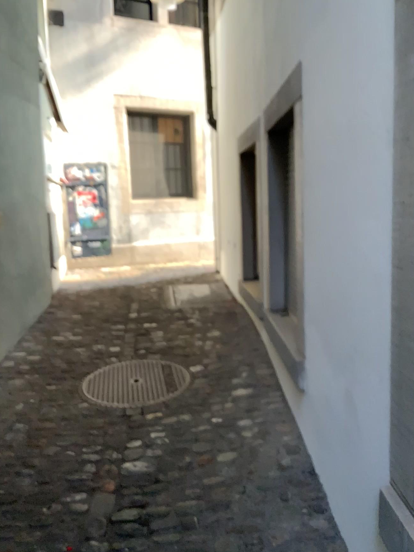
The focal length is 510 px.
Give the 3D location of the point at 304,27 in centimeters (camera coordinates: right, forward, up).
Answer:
(39, 203, 99)

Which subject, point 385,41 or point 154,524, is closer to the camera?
point 385,41

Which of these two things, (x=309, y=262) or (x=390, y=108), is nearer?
(x=390, y=108)

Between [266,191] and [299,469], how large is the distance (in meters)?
1.87

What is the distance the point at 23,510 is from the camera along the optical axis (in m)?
2.00

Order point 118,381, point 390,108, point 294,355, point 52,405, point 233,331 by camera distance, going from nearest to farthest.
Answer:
point 390,108 → point 294,355 → point 52,405 → point 118,381 → point 233,331

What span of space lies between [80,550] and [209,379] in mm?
1527

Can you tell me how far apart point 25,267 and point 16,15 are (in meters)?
2.13

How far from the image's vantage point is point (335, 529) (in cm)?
181

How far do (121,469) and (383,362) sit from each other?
1420mm

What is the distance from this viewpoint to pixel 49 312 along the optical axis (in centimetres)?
471

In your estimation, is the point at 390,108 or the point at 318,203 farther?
the point at 318,203

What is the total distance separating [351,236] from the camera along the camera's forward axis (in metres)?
1.52

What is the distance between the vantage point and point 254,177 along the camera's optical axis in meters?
4.01

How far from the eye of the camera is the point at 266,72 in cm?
300

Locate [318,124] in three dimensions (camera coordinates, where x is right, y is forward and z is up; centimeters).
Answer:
(41, 187, 55)

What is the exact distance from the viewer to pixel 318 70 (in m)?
1.84

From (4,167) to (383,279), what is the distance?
339 cm

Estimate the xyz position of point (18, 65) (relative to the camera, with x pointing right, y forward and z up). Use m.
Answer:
(-1.62, 4.36, 1.81)

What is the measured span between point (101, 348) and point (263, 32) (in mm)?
2429

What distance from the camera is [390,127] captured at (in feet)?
3.91

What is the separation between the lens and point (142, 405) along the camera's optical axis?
2.91 metres

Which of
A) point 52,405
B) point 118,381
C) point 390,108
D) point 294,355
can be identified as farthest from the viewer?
point 118,381
